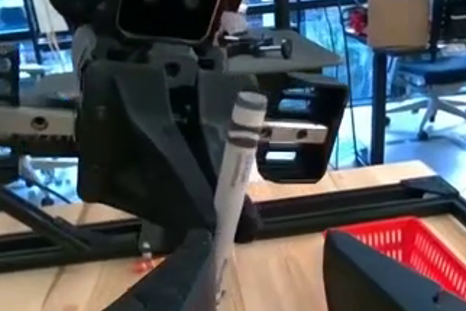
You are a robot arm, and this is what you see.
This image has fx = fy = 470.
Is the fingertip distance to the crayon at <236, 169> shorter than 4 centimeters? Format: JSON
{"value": true}
